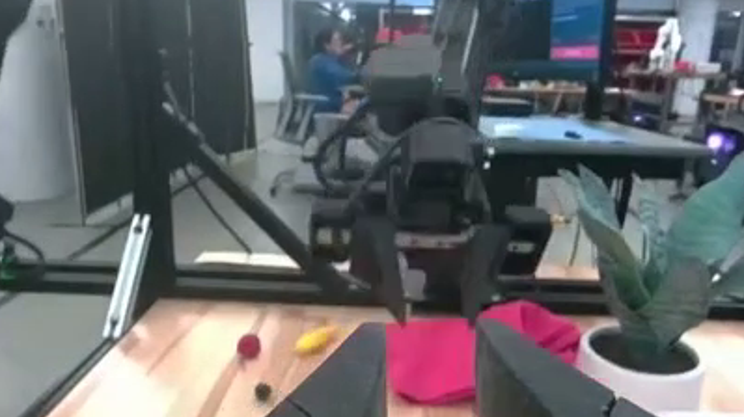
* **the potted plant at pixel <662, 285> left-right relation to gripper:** Right.
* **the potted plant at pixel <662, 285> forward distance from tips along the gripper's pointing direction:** 30 centimetres.
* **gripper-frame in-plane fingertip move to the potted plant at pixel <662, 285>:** 20 centimetres right, 13 centimetres down.
